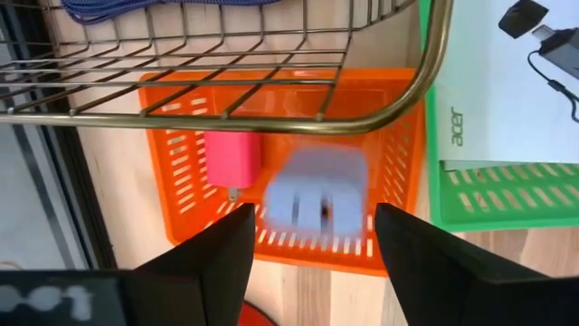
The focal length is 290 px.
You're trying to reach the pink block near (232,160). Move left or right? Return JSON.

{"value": "left"}

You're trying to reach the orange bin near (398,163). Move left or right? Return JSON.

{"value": "right"}

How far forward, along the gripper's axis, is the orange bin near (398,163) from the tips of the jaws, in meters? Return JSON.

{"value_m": 0.062}

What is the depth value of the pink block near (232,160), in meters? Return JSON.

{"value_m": 0.192}

